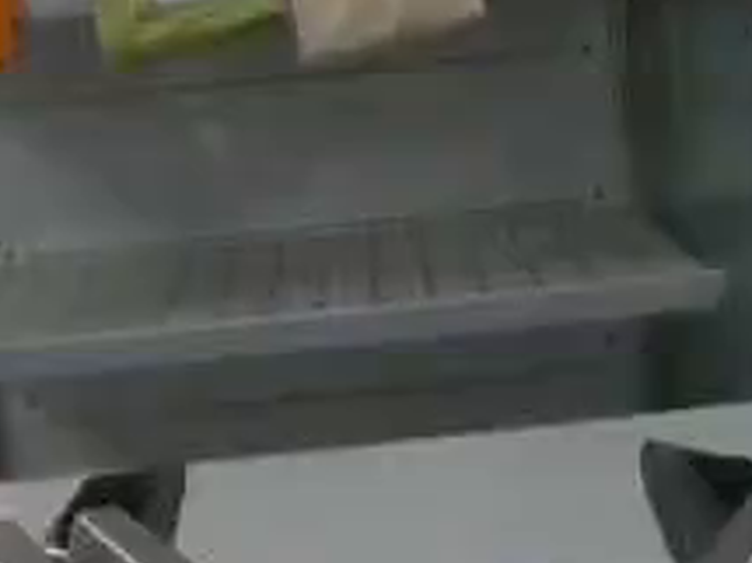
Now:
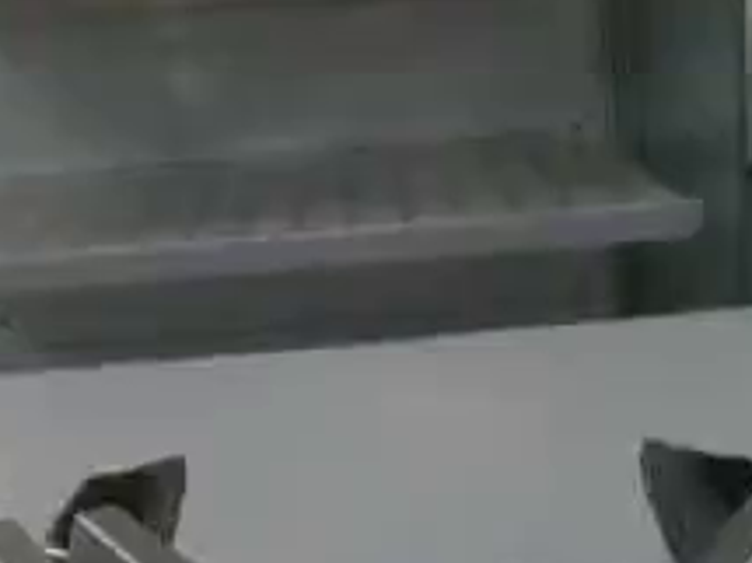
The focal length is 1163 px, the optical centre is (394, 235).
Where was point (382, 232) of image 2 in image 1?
[406, 309]
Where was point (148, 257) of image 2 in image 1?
[173, 338]
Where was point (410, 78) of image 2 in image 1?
[432, 150]
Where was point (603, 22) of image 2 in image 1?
[622, 91]
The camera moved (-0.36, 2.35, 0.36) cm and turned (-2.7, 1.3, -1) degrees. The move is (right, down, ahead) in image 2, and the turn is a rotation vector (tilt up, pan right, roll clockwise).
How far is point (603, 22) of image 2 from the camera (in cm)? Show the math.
Match in image 1: (622, 91)
Lens distortion: small
With the camera's turn undone = (622, 91) rotated by (2.7, -1.3, 1) degrees = (599, 40)
Parallax in y = 40 − 22 = 18 px
Pixels from centre = 40 − 235 = -195 px
Depth = (focal length × move down − pixels from centre × move ahead) ÷ parallax = (1163 × 2.35 − (-195) × 0.36) ÷ 18 = (2733.05 − (-70.2)) ÷ 18 = 2803.25 ÷ 18 = 155.7 cm
